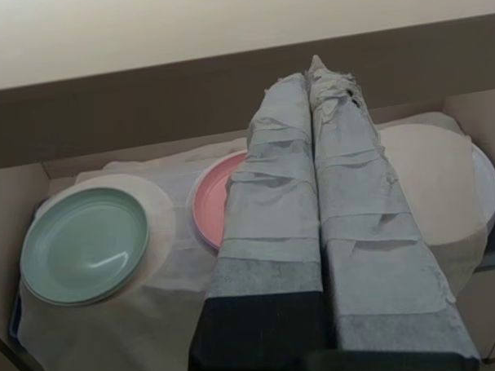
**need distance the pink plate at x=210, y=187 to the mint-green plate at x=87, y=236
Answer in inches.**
The distance of the pink plate at x=210, y=187 from the mint-green plate at x=87, y=236 is about 8.0in.

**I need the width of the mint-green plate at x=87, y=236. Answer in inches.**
The breadth of the mint-green plate at x=87, y=236 is about 7.5in.

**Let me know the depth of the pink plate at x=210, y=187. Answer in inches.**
Looking through the camera, the pink plate at x=210, y=187 is about 33.2in away.

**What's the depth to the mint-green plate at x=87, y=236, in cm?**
Measured from the camera, the mint-green plate at x=87, y=236 is 80.0cm away.

